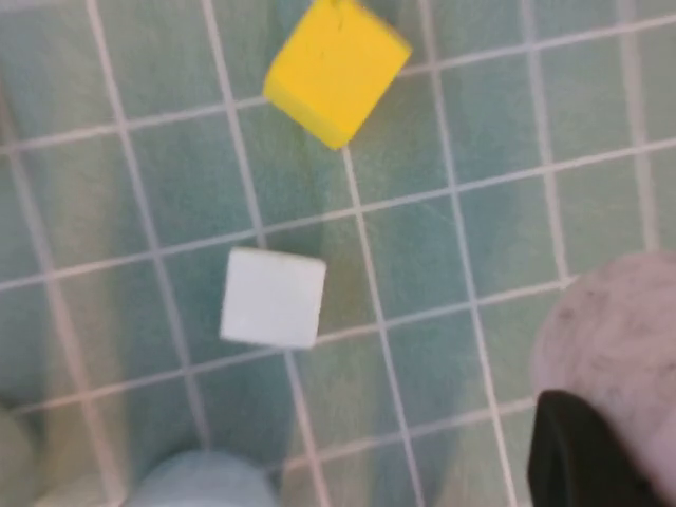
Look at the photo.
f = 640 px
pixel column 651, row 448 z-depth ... 0.09 m
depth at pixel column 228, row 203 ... 0.25 m
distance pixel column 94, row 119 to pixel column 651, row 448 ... 0.21 m
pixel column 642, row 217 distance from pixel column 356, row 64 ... 0.14 m
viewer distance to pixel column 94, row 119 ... 0.24 m
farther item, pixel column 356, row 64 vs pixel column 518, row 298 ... pixel column 518, row 298
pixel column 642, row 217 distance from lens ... 0.27 m
